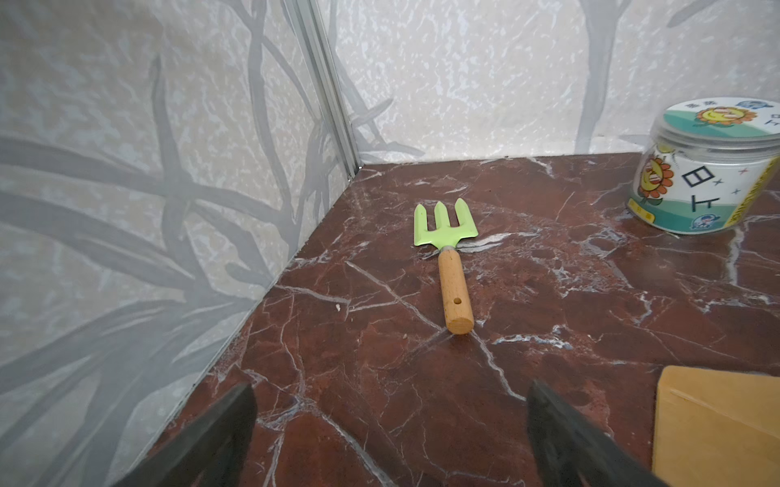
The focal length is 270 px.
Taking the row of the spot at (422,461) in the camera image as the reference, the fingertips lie above it.
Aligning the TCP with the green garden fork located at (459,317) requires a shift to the right.
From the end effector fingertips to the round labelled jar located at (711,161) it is 12 inches.
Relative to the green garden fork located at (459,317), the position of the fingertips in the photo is lower.
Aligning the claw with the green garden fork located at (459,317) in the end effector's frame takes 2 inches to the right and 2 inches down.
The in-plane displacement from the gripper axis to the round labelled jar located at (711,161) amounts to 10 inches to the right and 2 inches up.
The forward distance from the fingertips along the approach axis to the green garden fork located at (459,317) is 4 inches.
